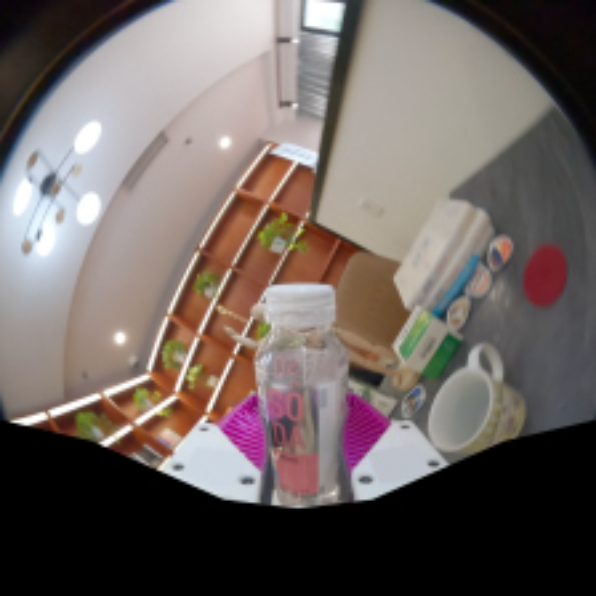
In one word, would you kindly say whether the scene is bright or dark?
Bright

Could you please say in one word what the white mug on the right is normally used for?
Drinking

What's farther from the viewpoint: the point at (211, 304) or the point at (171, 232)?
The point at (211, 304)

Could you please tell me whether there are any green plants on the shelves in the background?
Yes, there are.

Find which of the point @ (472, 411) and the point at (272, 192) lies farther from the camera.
The point at (272, 192)

